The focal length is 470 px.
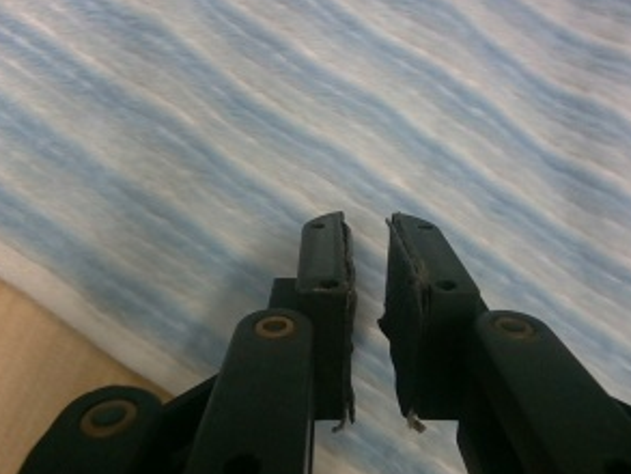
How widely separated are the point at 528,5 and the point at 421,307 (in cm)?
13.7

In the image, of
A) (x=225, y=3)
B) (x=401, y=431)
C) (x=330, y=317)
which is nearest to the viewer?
(x=330, y=317)

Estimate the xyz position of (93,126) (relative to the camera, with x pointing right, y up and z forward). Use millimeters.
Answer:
(-62, 31, 132)

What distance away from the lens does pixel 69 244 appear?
0.408ft

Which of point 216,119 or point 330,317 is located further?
point 216,119

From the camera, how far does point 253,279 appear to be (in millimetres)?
131

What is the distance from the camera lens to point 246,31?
14.4 centimetres

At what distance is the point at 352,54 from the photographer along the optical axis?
0.148 m

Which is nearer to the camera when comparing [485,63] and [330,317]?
[330,317]

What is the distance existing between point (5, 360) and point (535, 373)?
11.8 centimetres

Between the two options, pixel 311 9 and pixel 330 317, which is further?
pixel 311 9

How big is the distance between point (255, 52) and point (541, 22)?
0.101m

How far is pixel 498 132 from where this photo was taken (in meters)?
0.152

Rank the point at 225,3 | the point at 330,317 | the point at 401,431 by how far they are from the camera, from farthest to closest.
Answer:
1. the point at 225,3
2. the point at 401,431
3. the point at 330,317

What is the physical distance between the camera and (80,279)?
0.123m

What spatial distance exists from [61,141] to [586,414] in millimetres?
136

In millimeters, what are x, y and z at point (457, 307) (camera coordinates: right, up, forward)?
(24, -12, 78)

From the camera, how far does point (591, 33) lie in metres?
0.165

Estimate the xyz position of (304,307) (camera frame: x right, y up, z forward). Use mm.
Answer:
(-2, -12, 79)

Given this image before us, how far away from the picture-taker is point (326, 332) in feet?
0.261

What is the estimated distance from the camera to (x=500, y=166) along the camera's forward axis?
0.150m

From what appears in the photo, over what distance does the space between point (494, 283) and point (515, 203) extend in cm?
2.7

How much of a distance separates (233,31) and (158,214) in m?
0.061
